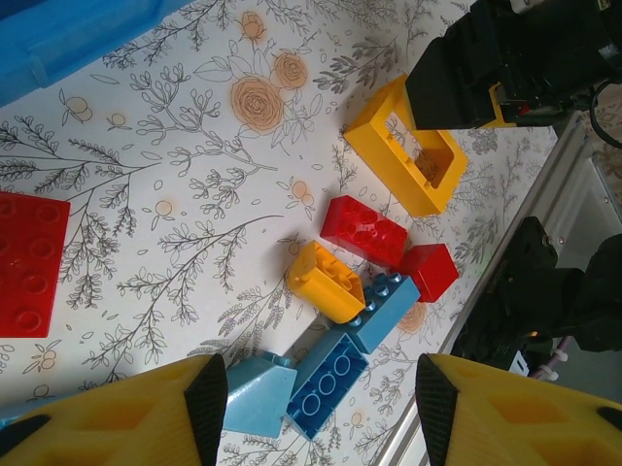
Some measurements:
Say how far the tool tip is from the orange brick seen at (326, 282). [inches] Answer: 5.6 inches
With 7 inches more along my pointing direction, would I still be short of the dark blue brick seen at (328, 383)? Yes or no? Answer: no
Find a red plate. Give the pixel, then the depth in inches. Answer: (29, 262), 6.6 inches
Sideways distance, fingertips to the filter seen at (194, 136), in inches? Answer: no filter visible
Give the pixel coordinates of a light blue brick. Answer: (255, 394)
